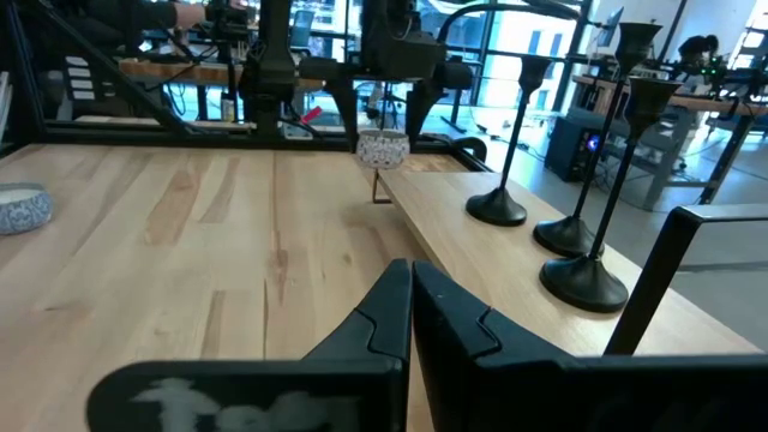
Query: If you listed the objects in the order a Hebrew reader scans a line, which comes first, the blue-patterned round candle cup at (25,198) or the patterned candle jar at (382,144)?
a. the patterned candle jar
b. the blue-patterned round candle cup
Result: a
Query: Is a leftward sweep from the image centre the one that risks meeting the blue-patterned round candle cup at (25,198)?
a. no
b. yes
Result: b
